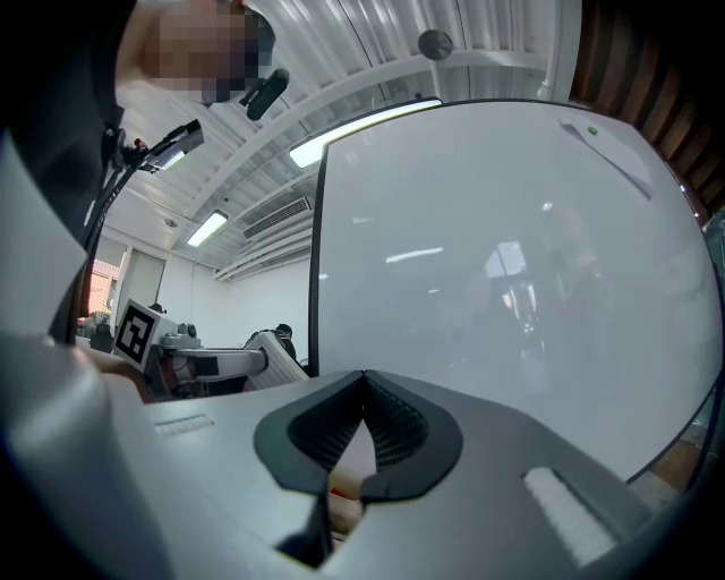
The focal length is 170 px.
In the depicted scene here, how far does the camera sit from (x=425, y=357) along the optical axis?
20.8cm

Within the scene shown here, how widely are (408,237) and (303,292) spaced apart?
2.655m

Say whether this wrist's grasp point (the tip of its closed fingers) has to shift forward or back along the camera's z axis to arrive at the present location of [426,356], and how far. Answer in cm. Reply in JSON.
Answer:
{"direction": "forward", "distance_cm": 10.1}

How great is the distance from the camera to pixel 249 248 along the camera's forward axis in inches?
107.84

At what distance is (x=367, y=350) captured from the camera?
23.5cm

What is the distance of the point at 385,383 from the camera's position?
0.270 feet

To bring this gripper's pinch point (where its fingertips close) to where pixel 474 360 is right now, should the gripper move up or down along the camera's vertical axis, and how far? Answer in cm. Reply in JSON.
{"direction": "down", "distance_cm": 4.0}

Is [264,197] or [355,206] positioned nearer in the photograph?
[355,206]

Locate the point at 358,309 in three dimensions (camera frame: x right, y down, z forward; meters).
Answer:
(-0.010, 0.034, 0.254)

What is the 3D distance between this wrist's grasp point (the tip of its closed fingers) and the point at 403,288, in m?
0.155

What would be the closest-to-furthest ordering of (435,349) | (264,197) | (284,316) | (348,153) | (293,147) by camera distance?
(435,349)
(348,153)
(293,147)
(264,197)
(284,316)

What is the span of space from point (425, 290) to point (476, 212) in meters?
0.147

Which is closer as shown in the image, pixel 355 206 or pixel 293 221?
pixel 355 206

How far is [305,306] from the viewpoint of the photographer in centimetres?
259.6

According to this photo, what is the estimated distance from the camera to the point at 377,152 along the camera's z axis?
0.326 meters

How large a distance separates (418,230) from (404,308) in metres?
0.122

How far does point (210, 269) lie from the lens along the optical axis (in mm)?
3182

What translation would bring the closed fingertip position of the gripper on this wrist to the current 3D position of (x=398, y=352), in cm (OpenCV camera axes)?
(5.1, 3.6, 11.4)

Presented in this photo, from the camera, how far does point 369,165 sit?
32.2cm

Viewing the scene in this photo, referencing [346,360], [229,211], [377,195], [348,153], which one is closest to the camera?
[346,360]

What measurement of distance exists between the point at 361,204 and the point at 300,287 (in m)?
2.644

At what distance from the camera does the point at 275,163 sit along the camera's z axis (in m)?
1.459

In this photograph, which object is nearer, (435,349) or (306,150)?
(435,349)

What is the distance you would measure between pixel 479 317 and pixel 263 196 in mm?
2509

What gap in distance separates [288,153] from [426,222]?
6.166 feet

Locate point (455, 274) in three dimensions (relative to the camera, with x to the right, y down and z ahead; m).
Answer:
(0.123, -0.017, 0.217)

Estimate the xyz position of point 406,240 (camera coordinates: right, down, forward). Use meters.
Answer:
(0.063, -0.071, 0.254)
